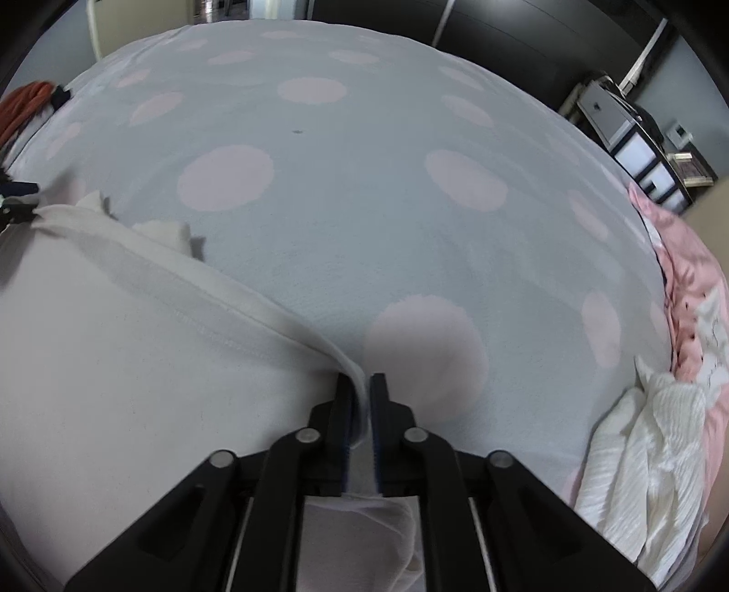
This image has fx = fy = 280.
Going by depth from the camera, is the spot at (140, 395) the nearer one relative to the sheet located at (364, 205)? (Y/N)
Y
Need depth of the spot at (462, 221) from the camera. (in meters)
The depth is 0.180 meters.
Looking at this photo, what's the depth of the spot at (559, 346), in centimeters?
About 16.1 centimeters.
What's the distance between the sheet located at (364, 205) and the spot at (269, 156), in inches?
Just about 3.2 inches.
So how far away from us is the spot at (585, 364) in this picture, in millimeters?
Somewhere near 161 millimeters.
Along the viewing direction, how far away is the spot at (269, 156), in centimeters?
That's 17.3 centimeters.
